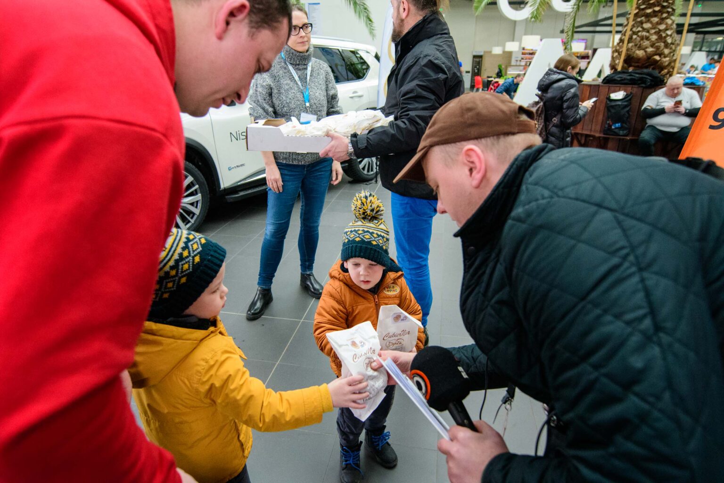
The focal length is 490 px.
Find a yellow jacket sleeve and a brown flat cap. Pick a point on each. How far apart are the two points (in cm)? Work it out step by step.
Yellow jacket sleeve: at (259, 397), depth ≈ 105.1 cm
Brown flat cap: at (469, 125), depth ≈ 88.5 cm
Offset in the image plane ≈ 68.2 cm
Depth offset = 105.1 − 88.5 = 16.6 cm
Total distance = √(offset in the image plane² + depth offset²) = √(68.2² + 16.6²) = 70.2 cm
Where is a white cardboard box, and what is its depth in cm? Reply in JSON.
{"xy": [280, 141], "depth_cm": 183.9}
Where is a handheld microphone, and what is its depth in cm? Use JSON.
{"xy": [442, 383], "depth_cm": 97.3}
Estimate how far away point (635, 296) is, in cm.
59.7
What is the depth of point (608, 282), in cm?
61.2
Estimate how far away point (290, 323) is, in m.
2.330
